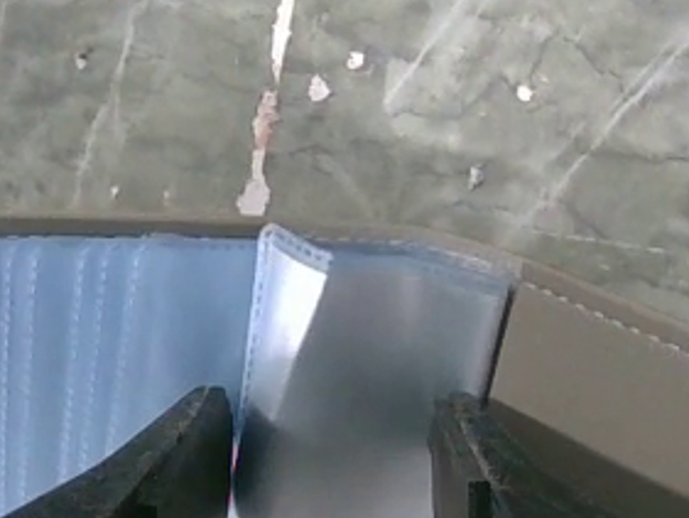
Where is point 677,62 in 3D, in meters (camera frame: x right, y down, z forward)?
(0.045, -0.026, 0.129)

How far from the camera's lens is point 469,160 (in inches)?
5.84

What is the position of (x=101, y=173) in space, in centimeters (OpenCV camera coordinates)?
(-4.7, -1.7, 19.0)

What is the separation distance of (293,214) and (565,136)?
51 millimetres

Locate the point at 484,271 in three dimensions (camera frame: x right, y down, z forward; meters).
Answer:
(0.022, 0.002, 0.149)

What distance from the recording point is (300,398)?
141mm

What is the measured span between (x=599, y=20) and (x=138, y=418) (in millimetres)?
88

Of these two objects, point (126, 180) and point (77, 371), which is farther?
point (126, 180)

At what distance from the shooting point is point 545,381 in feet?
0.475

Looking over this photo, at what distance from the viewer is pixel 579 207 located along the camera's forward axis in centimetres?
14.1

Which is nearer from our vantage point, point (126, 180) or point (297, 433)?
point (297, 433)

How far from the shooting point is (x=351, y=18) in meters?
0.153

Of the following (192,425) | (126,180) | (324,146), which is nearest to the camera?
(192,425)

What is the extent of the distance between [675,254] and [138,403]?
0.081 m

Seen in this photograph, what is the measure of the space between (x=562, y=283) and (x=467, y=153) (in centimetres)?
2.5

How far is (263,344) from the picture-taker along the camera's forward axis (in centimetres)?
14.2

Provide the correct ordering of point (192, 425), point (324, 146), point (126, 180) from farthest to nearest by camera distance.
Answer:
point (126, 180), point (324, 146), point (192, 425)

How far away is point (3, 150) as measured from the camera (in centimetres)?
20.4

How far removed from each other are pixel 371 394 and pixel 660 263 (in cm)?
4.6

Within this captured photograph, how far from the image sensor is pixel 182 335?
14.2 centimetres

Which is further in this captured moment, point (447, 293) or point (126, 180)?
point (126, 180)

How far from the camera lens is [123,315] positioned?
139 millimetres

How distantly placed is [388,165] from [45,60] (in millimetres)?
78
